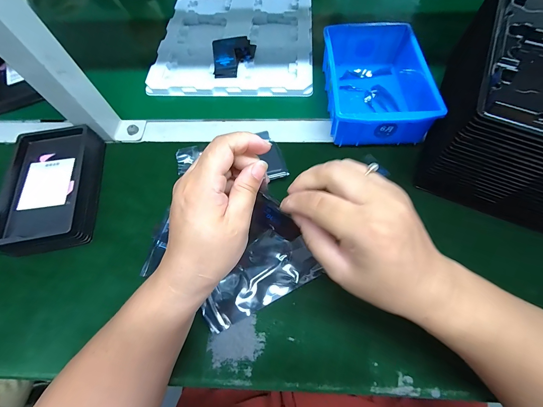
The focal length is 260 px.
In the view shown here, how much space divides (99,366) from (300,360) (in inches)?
6.75

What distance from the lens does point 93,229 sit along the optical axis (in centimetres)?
33.3

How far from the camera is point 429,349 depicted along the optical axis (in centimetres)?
25.2

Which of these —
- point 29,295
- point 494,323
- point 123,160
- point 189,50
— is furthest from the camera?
point 189,50

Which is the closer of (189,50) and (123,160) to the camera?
(123,160)

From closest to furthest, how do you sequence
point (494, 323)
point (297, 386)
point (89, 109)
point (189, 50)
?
point (494, 323), point (297, 386), point (89, 109), point (189, 50)

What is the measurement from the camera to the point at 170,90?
43.3 centimetres

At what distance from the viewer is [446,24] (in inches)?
18.85

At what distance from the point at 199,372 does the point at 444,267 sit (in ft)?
0.79

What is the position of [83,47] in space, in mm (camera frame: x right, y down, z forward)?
(-351, -292, 485)

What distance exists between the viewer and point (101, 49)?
512mm

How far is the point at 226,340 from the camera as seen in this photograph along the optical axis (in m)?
0.27

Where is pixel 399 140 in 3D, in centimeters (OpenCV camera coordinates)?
(17.5, -8.7, 35.0)

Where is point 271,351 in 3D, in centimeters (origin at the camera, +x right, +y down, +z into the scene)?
(0.0, 14.8, 26.6)

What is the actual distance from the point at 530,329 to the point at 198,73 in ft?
1.75

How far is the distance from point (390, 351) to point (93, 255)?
345mm

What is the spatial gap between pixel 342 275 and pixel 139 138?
370mm

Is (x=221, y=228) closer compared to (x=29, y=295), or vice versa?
(x=221, y=228)

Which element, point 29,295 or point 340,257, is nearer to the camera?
point 340,257

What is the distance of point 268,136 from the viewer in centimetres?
38.2

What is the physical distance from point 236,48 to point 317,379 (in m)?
0.48

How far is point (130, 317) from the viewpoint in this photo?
19.3 cm

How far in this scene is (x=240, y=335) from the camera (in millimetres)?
274
